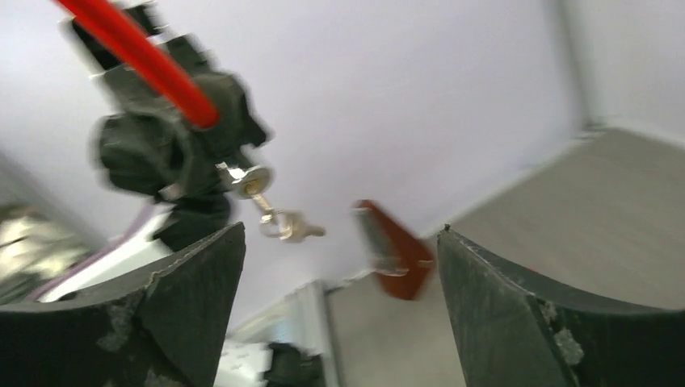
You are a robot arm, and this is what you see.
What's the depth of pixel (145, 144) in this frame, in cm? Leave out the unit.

22.2

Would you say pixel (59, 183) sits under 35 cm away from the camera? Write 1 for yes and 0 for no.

0

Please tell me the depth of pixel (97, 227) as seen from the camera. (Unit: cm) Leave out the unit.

69.6

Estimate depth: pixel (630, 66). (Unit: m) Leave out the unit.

0.597

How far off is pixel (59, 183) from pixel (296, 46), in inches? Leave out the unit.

20.0

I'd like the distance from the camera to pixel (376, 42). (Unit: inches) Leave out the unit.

25.6

